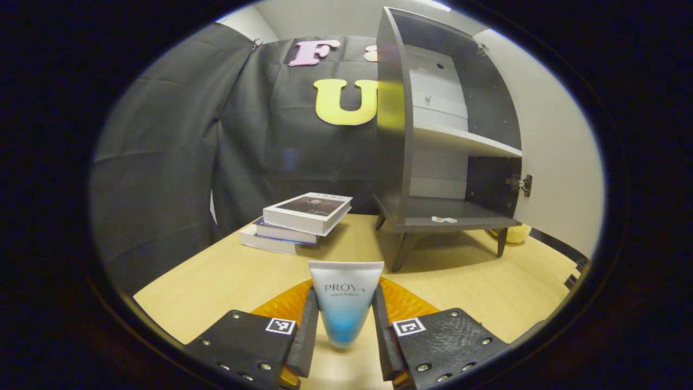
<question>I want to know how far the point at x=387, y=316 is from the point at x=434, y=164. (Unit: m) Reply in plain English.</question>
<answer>The segment joining the point at x=387, y=316 and the point at x=434, y=164 has a length of 0.618 m.</answer>
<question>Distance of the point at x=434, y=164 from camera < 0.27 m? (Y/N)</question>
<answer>N</answer>
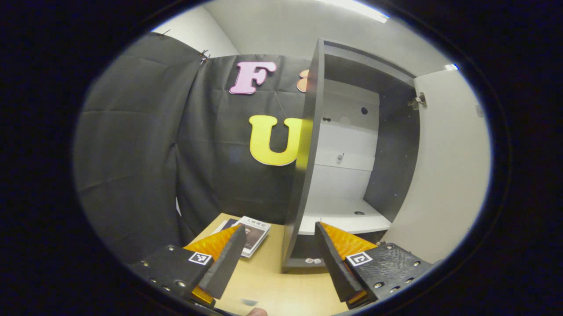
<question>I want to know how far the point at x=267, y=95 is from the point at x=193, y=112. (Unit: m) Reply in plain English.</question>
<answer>The segment joining the point at x=267, y=95 and the point at x=193, y=112 has a length of 0.520 m.</answer>
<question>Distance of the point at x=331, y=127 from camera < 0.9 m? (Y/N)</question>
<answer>Y</answer>
